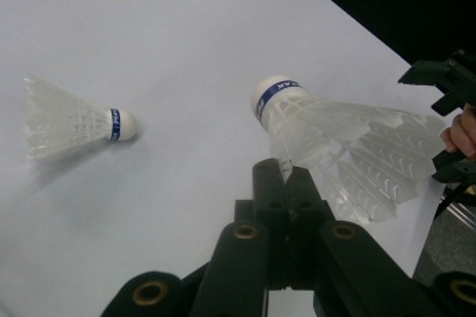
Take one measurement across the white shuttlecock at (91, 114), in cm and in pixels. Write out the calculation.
Physical span ~ 7.3 cm
Opposite edges: (28, 117), (130, 113)
Span in pixels = sqrt((130 - 28)**2 + (117 - 113)**2) = 102 px
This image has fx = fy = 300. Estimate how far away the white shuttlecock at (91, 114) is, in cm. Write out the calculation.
Distance from the camera = focal length * physical span / span in pixels = 300 * 7.3 / 102 = 21.5 cm
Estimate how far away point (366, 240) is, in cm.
6.7
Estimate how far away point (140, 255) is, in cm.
23.2
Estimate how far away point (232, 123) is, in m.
0.310
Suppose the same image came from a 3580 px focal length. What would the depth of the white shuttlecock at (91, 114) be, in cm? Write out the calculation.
Distance from the camera = focal length * physical span / span in pixels = 3580 * 7.3 / 102 = 256.2 cm
